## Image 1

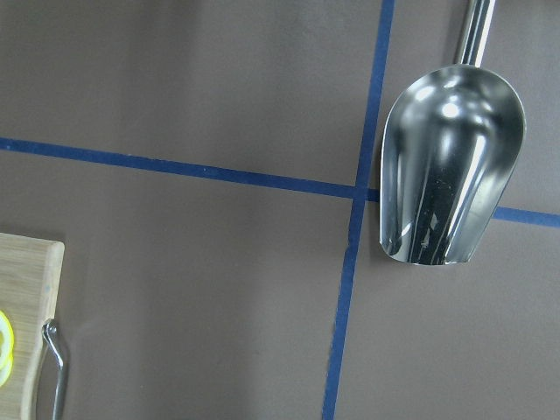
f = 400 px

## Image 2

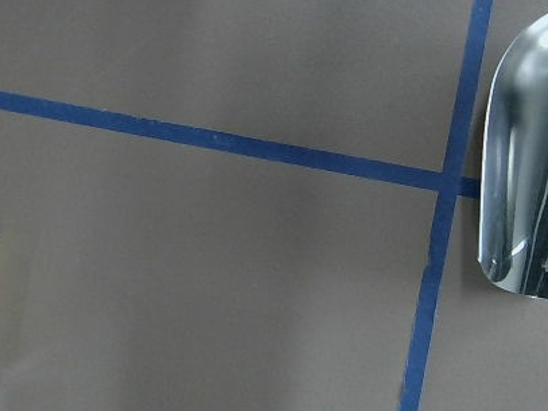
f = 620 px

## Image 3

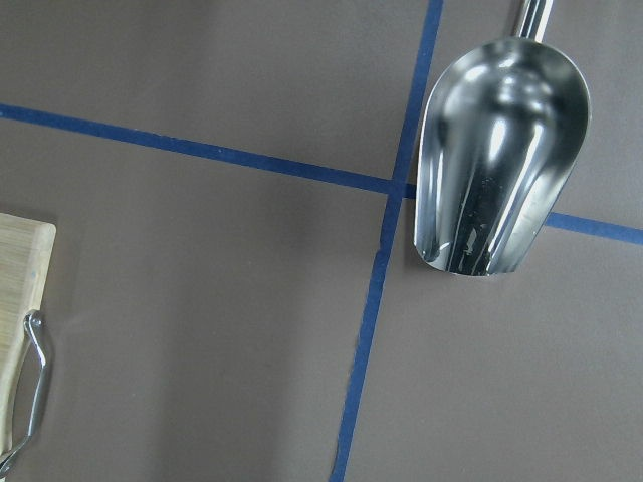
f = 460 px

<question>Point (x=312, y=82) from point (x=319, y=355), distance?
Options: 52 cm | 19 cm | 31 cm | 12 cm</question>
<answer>19 cm</answer>
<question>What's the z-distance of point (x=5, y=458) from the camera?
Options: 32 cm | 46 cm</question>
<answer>32 cm</answer>
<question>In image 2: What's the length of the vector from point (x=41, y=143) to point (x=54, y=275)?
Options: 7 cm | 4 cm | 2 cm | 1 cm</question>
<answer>7 cm</answer>
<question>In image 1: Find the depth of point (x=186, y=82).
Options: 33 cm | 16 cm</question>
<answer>33 cm</answer>
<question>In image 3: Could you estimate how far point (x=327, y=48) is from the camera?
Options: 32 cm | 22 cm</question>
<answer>32 cm</answer>
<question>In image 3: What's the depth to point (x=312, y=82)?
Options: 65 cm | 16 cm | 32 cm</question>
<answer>32 cm</answer>
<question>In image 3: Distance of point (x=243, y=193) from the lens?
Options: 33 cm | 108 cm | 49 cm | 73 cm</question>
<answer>33 cm</answer>
